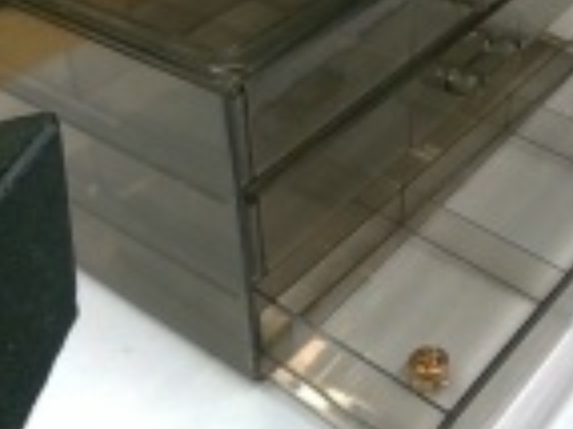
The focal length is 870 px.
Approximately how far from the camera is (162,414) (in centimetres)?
25.5

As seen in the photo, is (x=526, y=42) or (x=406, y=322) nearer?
(x=406, y=322)

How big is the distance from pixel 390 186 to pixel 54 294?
18.9 centimetres

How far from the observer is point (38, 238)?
0.10 metres

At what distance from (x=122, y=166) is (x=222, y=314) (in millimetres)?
51

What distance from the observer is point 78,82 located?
23.5 centimetres

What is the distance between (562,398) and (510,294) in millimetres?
43

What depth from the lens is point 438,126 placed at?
11.45 inches

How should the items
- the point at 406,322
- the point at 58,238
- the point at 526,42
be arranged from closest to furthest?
the point at 58,238 < the point at 406,322 < the point at 526,42

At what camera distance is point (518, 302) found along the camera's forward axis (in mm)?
280

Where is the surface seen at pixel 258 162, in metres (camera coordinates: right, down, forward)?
(-0.007, -0.013, 0.217)

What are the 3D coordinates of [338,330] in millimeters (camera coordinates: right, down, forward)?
(17, 37, 276)

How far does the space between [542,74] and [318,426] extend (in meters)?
0.18

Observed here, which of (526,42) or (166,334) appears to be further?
(526,42)

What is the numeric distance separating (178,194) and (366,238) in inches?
2.95

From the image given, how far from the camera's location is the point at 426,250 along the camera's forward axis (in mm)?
300

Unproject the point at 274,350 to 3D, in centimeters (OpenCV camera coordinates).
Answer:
(-0.3, 4.0, 25.4)

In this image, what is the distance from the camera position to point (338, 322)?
279 mm

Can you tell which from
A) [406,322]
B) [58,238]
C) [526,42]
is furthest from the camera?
[526,42]

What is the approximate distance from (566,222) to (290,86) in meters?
0.14

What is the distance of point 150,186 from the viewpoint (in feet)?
0.78

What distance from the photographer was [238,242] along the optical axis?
0.737 feet
